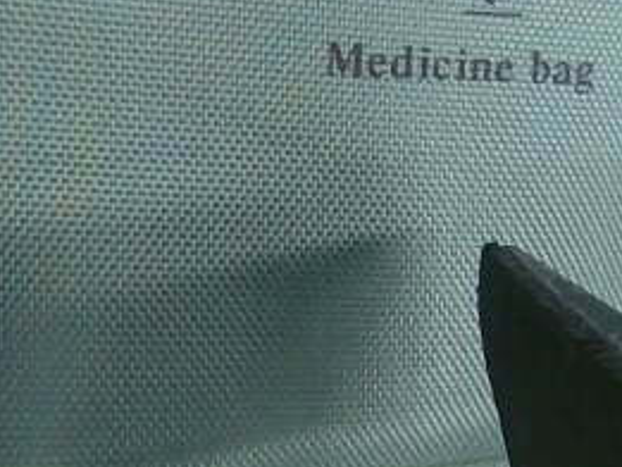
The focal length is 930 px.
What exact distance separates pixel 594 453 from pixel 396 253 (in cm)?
7.7

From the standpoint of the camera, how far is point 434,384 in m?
0.186

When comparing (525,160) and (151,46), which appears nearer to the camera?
(151,46)

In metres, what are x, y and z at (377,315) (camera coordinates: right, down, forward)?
(0.012, 0.015, 0.177)

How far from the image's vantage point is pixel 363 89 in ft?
0.539

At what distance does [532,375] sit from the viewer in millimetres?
122

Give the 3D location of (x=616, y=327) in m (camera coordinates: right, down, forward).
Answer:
(0.035, 0.010, 0.109)

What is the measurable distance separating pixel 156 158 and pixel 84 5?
0.027 metres

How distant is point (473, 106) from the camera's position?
173mm

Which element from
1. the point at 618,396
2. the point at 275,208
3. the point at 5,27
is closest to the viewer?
the point at 618,396

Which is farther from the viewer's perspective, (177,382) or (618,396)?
(177,382)

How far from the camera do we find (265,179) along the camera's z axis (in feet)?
0.527

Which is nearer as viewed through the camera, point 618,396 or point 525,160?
point 618,396

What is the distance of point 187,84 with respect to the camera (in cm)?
15.2

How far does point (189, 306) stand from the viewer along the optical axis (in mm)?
160

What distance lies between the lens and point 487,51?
0.563 feet

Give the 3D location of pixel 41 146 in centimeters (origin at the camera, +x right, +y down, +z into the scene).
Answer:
(-4.3, -1.4, 14.5)

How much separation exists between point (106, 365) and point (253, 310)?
2.7cm

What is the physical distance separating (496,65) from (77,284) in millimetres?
86

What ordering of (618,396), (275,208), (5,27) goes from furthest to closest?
(275,208)
(5,27)
(618,396)

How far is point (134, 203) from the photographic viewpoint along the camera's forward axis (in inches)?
6.00

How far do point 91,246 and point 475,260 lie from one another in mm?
74
